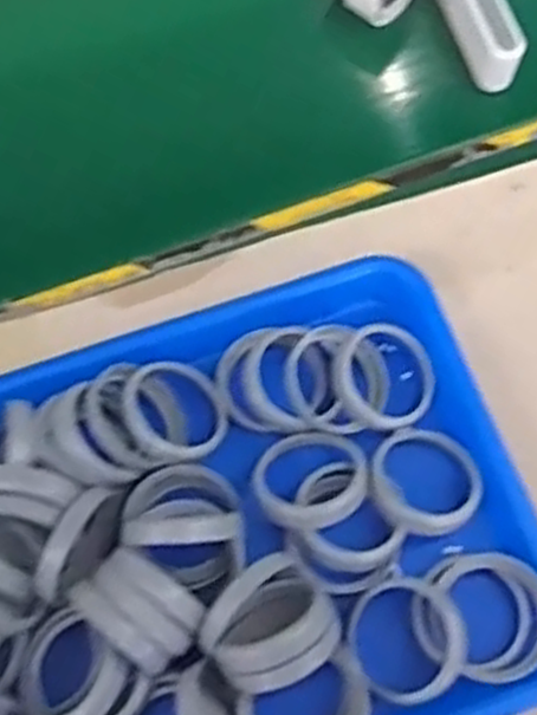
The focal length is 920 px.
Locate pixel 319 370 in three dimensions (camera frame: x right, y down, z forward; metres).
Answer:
(0.029, 0.007, 0.520)

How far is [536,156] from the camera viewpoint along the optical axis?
1.931ft

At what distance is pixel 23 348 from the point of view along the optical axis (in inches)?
21.79

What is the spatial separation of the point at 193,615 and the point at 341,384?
5.71 inches

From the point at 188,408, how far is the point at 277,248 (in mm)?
118

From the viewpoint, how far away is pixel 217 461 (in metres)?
0.508

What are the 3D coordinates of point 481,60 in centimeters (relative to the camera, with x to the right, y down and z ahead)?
(14.6, -20.2, 60.9)

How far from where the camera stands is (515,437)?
51.6 cm

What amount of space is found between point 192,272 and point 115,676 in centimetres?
23.7

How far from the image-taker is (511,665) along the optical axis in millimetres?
458

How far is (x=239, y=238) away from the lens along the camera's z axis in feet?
1.891

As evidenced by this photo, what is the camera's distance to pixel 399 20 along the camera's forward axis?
0.662m

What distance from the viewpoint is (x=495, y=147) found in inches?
23.42

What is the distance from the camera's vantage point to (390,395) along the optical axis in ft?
1.720

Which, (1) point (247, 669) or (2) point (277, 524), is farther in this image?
(2) point (277, 524)

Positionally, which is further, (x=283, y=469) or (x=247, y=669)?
(x=283, y=469)

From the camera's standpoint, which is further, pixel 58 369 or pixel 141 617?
pixel 58 369

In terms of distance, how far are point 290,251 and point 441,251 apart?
93 mm

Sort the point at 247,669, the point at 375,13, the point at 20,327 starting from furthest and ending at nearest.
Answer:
the point at 375,13
the point at 20,327
the point at 247,669

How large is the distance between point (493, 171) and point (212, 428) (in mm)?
247

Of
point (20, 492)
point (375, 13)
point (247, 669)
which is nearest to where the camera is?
point (247, 669)

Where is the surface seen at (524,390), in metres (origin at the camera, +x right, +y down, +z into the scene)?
(0.148, 0.019, 0.524)

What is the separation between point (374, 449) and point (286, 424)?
51 millimetres
